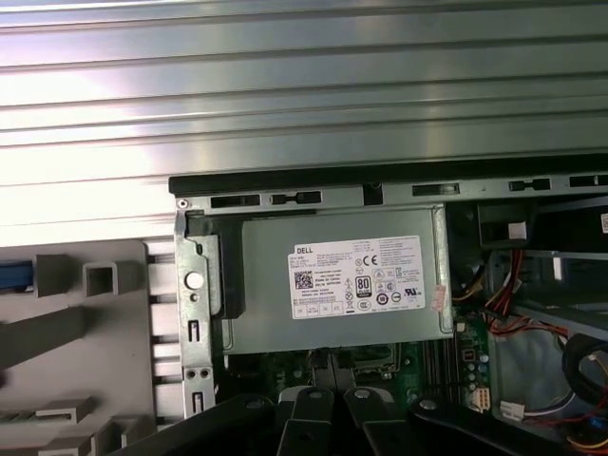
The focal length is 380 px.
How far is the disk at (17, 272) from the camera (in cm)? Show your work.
Physical size ≈ 2.6 cm
Endpoints: (17, 262), (17, 292)
Size in pixels = 292 - 262 = 30 px
Distance = focal length × physical size / size in pixels = 380 × 2.6 / 30 = 32.9 cm
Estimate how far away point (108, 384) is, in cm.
35.8
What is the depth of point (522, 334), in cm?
37.1
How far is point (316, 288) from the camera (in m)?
0.21
